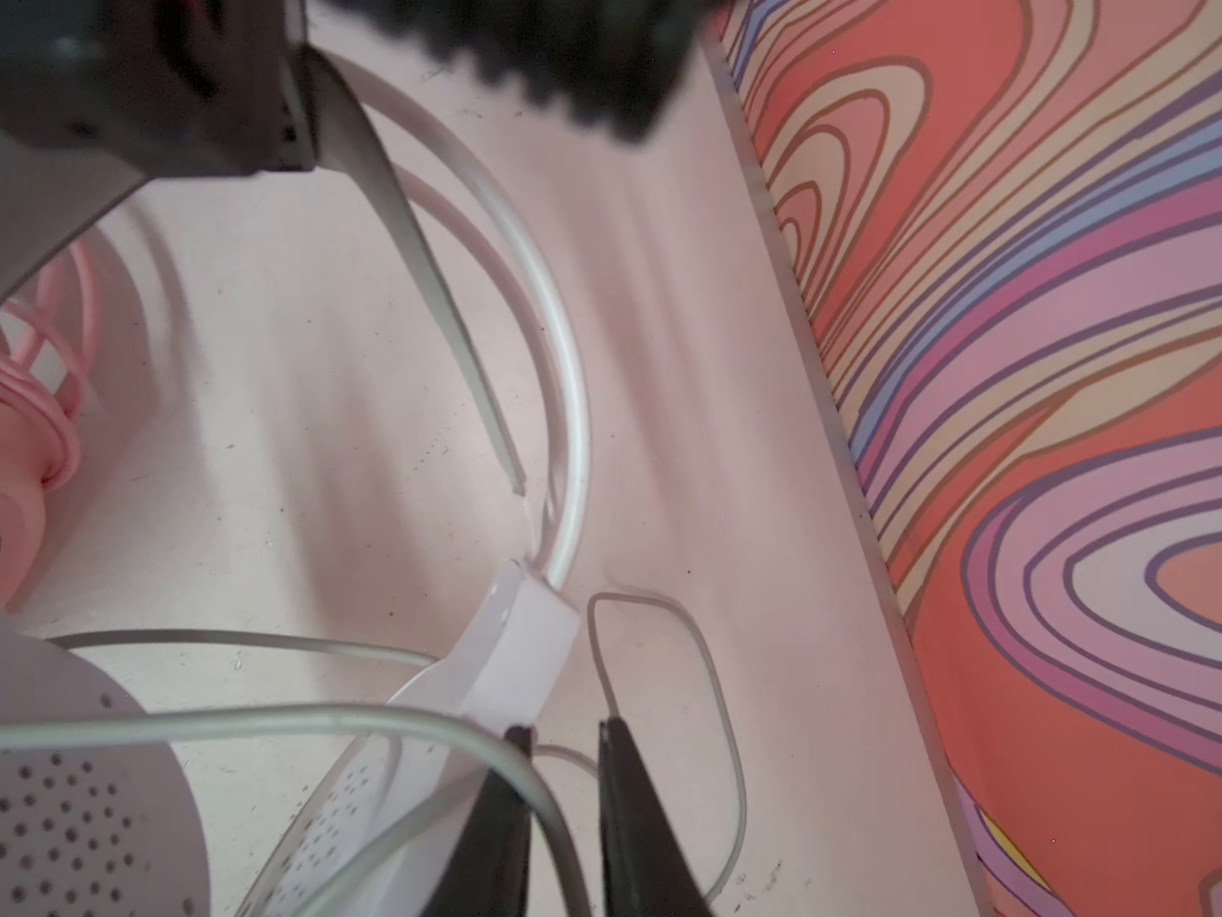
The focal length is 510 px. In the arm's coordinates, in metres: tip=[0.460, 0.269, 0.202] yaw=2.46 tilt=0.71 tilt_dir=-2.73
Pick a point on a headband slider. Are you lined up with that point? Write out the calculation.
Headband slider: at (520, 635)
Spot straight below the gripper: (506, 696)
Error right in the picture ≈ 0.003 m
Error up in the picture ≈ 0.014 m
Picture right, in the arm's axes = (cos(yaw), sin(yaw)) = (cos(2.46), sin(2.46)) = (-0.777, 0.630)
Picture up, in the arm's axes = (-sin(yaw), cos(yaw)) = (-0.630, -0.777)
Move = error right * picture right + error up * picture up = 0.003 * (-0.777, 0.630) + 0.014 * (-0.630, -0.777) = (-0.011, -0.009) m
Goal = tip + move = (0.460, 0.269) + (-0.011, -0.009) = (0.449, 0.260) m
Length of the move = sqrt((-0.011)^2 + (-0.009)^2) = 0.014 m
Lined up (within 0.02 m)? 0.014 < 0.02, so yes
